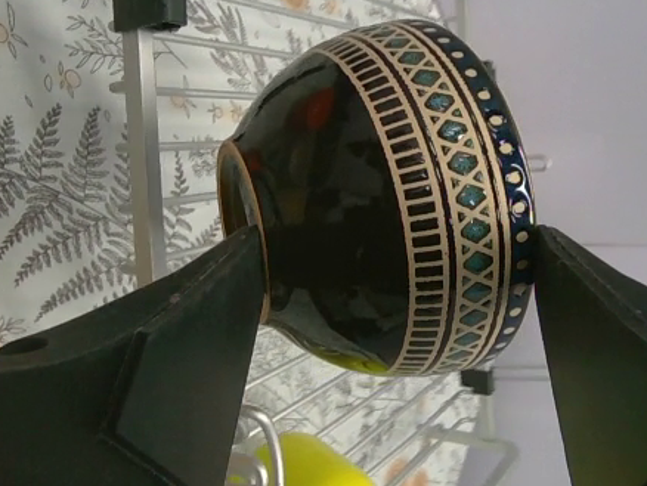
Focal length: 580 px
the patterned bowl @ (377, 169) width ... 67 mm
